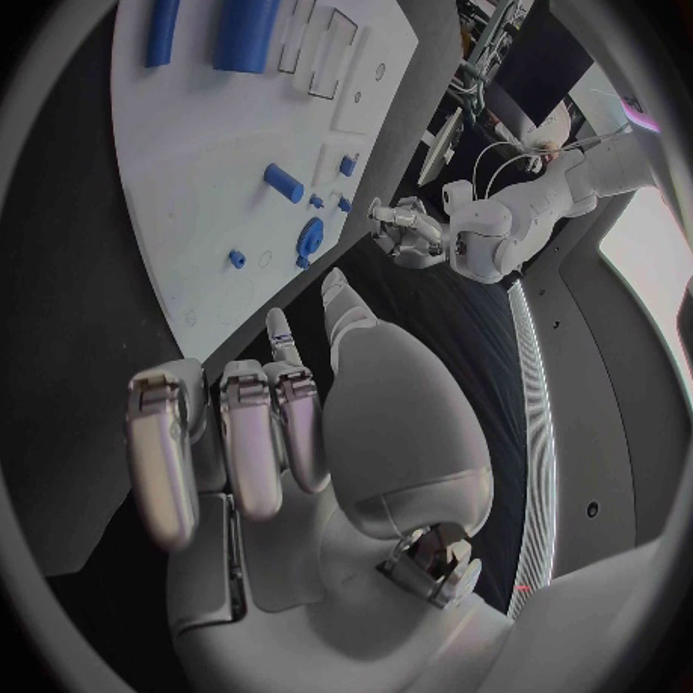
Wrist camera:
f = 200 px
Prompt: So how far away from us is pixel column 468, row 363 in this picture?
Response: 122.1 cm

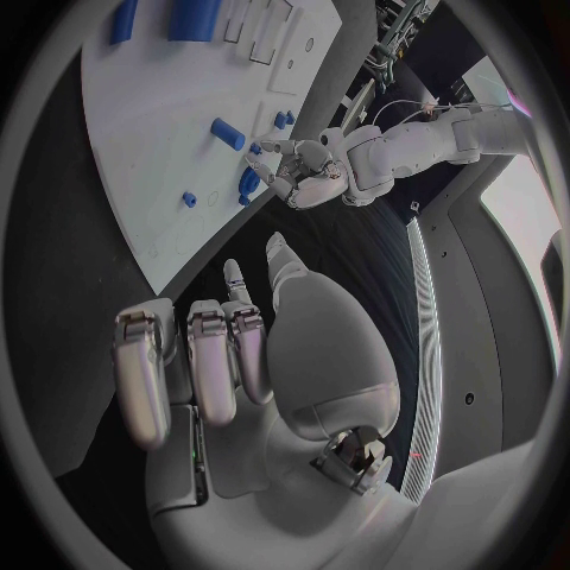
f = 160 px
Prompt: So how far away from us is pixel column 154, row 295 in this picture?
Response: 22.4 cm

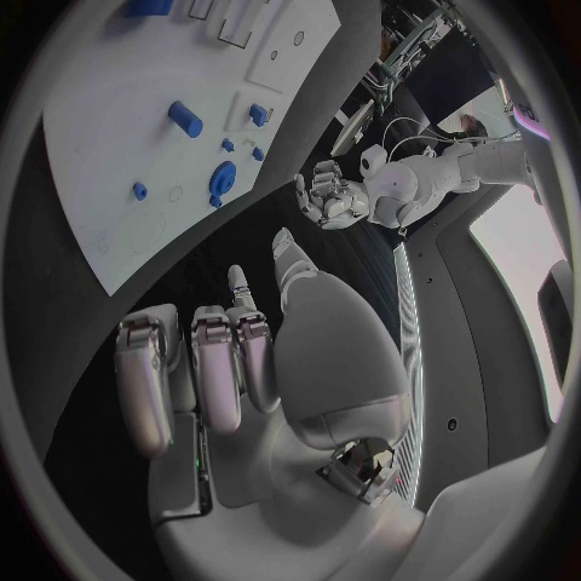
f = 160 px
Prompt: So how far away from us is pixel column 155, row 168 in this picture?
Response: 12.7 cm

